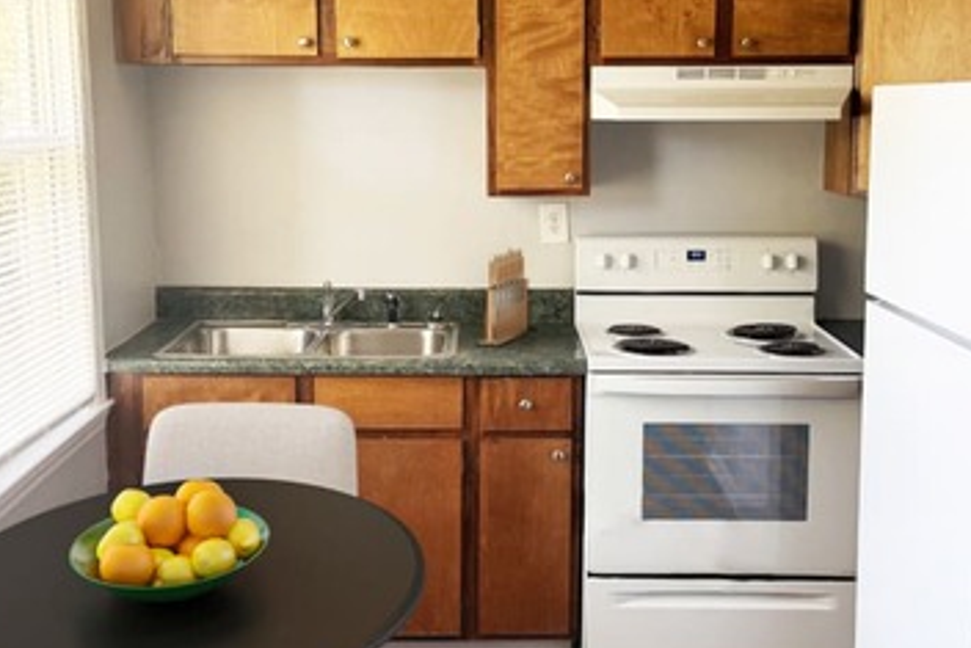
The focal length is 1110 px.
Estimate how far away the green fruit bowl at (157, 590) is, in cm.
160.5
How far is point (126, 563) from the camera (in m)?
1.565
